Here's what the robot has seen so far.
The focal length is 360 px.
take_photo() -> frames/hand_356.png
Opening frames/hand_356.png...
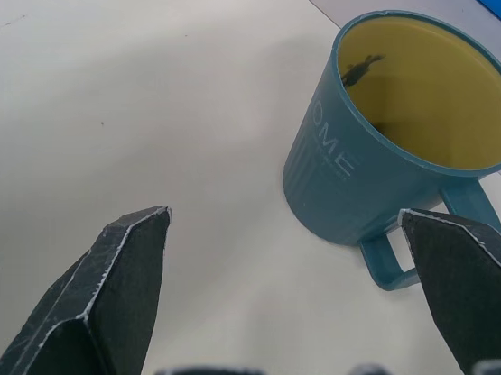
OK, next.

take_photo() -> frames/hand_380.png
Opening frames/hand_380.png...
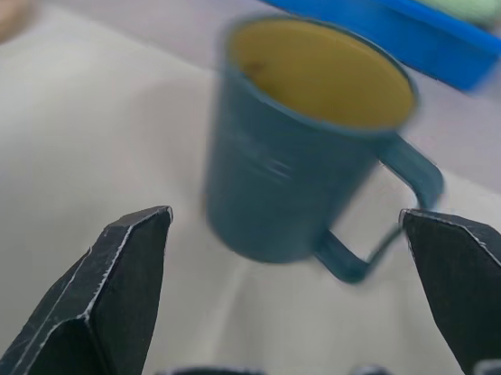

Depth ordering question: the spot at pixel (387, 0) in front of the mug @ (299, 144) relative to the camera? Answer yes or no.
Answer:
No
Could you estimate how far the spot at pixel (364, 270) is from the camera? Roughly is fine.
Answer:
The spot at pixel (364, 270) sits about 16 cm away.
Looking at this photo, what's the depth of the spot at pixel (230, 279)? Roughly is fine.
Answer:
It's about 16 cm away.
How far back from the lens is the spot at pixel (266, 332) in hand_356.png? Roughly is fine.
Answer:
17 cm, roughly.
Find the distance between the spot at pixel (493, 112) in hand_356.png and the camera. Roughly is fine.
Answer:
15 cm, roughly.
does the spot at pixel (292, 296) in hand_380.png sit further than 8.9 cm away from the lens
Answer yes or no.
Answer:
Yes
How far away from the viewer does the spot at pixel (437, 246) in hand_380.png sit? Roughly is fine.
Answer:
Close to 9 cm.
